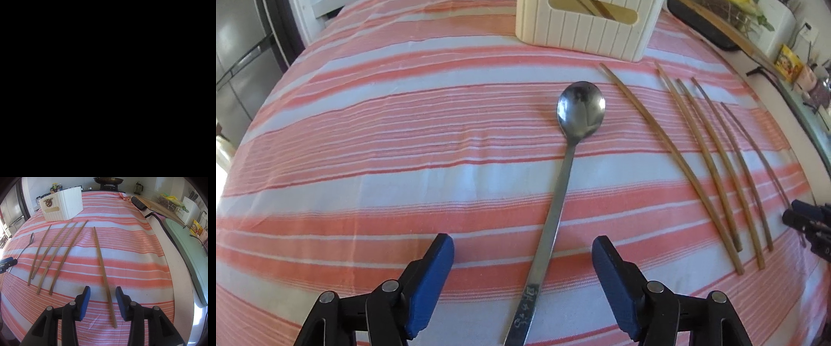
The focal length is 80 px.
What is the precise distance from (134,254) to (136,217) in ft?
0.63

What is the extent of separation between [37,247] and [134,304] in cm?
26.8

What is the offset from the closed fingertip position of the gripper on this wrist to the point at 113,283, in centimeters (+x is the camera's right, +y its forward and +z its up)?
(1.7, 0.1, 1.0)

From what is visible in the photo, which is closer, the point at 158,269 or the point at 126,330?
the point at 126,330

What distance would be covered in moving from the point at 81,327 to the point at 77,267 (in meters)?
0.11

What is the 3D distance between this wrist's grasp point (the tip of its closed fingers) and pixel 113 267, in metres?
0.04

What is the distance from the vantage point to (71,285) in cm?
12.6

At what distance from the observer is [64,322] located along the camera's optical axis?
0.05m

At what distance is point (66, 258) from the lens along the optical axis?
0.503ft

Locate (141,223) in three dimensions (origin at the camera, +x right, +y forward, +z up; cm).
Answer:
(14.2, 23.1, 15.6)

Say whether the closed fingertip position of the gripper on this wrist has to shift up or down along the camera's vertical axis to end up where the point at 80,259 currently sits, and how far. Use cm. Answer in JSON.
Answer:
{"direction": "up", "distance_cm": 5.2}

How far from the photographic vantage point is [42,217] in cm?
29.4

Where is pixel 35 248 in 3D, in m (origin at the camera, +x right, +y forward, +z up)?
(-0.200, 0.172, 0.057)

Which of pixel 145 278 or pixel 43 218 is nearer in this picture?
pixel 145 278

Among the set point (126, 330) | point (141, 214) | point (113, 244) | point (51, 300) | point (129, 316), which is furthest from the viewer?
point (141, 214)

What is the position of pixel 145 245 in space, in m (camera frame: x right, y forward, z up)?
(0.106, 0.171, 0.053)

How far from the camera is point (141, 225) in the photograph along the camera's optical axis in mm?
215

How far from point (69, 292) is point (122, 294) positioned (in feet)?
0.28

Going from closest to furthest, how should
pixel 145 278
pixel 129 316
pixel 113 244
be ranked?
pixel 129 316 < pixel 145 278 < pixel 113 244

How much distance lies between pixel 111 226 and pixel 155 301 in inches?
8.52

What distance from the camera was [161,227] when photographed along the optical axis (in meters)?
0.15

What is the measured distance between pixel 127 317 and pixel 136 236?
0.636 feet

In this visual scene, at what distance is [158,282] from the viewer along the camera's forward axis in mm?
122

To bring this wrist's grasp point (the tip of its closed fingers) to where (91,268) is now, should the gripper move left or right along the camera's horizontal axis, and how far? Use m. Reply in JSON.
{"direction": "left", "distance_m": 0.021}

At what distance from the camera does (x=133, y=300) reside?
0.11m

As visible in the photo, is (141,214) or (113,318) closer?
(113,318)

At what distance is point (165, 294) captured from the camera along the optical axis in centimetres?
10.7
